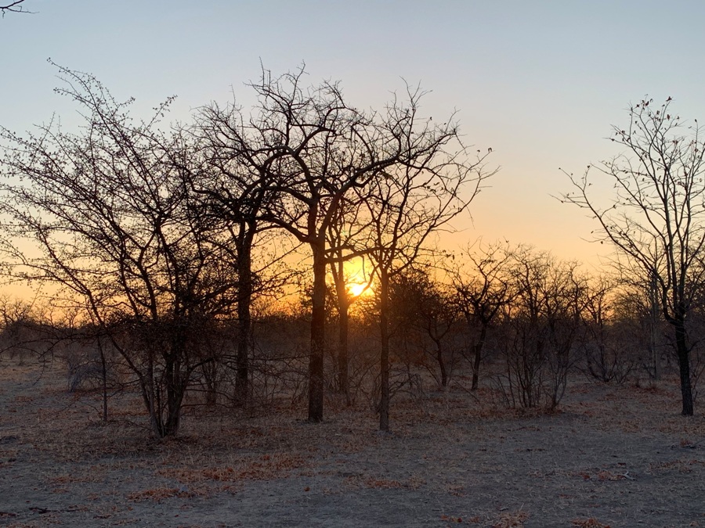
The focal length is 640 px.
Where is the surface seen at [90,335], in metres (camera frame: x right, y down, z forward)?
(-4.06, 1.10, 9.92)

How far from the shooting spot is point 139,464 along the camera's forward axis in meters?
8.83

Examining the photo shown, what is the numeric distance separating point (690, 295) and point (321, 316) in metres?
8.04

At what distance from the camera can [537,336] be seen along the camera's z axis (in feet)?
51.1

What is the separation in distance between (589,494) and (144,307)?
6.92 meters

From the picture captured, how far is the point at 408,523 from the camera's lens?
585 cm

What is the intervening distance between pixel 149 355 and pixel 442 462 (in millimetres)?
4760

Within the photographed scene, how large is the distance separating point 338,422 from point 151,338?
16.0 feet

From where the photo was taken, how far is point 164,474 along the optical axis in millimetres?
8062

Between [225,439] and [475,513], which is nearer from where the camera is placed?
[475,513]

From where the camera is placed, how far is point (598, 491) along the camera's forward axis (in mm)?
7020

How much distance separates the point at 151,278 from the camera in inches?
399

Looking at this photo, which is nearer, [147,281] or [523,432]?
[147,281]

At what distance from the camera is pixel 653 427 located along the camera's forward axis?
12.4 meters

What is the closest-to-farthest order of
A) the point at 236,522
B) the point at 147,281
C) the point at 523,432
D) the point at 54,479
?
the point at 236,522 < the point at 54,479 < the point at 147,281 < the point at 523,432

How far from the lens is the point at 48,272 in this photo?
1004cm

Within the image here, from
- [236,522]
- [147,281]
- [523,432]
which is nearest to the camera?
[236,522]

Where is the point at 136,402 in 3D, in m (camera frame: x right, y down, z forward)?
(-5.89, 3.78, 17.47)

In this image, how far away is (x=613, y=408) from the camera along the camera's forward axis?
16.0 metres

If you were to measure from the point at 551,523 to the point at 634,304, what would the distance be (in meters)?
27.4

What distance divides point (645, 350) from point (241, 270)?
25391mm

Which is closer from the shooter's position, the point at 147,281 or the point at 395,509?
the point at 395,509

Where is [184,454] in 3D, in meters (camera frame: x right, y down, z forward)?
(-2.52, 2.85, 9.60)
